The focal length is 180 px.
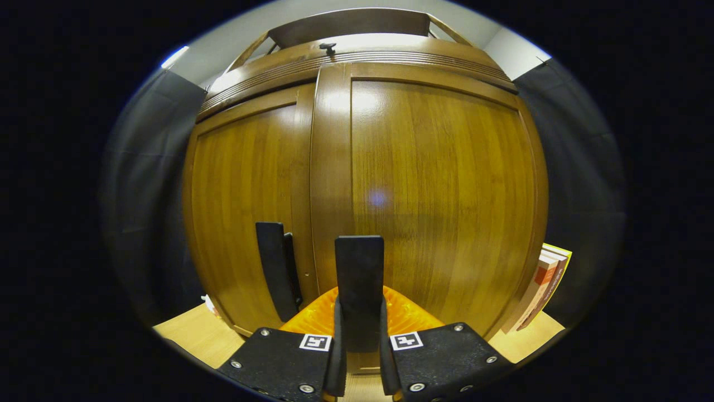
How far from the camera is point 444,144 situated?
0.461 feet

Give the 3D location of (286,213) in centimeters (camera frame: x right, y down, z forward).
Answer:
(-7.6, 0.9, 17.9)

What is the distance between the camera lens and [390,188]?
14.9cm

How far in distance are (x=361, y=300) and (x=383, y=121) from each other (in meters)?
0.17

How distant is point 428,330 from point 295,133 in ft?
0.71

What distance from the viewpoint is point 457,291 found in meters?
0.14

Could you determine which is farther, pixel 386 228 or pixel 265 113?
pixel 265 113

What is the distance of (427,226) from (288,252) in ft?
0.43

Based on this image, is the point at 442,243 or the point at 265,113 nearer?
the point at 442,243

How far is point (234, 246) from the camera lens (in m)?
0.20

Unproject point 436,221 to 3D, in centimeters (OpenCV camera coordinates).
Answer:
(6.9, 1.7, 14.6)

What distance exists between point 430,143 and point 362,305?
0.512 feet

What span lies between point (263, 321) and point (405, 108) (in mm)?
381

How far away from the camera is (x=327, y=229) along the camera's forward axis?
5.98 inches

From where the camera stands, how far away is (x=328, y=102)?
0.491 feet

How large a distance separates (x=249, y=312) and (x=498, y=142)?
0.43m

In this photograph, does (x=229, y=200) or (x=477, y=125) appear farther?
(x=229, y=200)

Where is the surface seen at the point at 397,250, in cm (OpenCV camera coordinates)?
(3.6, 4.6, 15.2)

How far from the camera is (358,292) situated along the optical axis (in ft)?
0.34

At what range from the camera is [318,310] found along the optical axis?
9.4cm

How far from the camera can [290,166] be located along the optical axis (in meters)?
0.17
